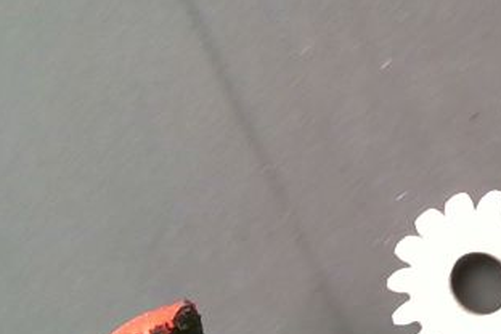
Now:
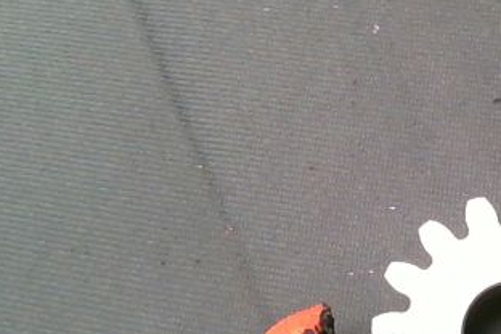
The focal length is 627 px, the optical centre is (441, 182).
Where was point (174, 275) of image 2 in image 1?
[252, 245]
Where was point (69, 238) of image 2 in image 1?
[177, 221]
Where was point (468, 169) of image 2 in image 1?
[454, 167]
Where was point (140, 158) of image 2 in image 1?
[222, 163]
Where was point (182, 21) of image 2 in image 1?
[243, 60]
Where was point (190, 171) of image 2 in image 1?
[258, 171]
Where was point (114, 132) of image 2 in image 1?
[202, 144]
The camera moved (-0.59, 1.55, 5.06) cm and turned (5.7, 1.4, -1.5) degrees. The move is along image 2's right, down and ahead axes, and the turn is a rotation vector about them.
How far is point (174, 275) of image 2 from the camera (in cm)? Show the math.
In image 1: (252, 245)
Lens distortion: small
With the camera's turn undone = (252, 245) rotated by (-5.7, -1.4, 1.5) degrees = (230, 304)
Shift in x = 230 - 174 = 56 px
Pixels from centre = 230 - 441 = -211 px
Depth = (focal length * move right - pixels from centre * move ahead) / shift = (627 * (-0.59) - (-211) * 5.06) / 56 = (-369.93 - (-1067.66)) / 56 = 697.73 / 56 = 12.5 cm
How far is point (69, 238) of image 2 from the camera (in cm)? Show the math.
In image 1: (177, 221)
Lens distortion: small
With the camera's turn undone = (177, 221) rotated by (-5.7, -1.4, 1.5) degrees = (154, 278)
Shift in x = 154 - 69 = 85 px
Pixels from centre = 154 - 441 = -287 px
Depth = (focal length * move right - pixels from centre * move ahead) / shift = (627 * (-0.59) - (-287) * 5.06) / 85 = (-369.93 - (-1452.22)) / 85 = 1082.29 / 85 = 12.7 cm
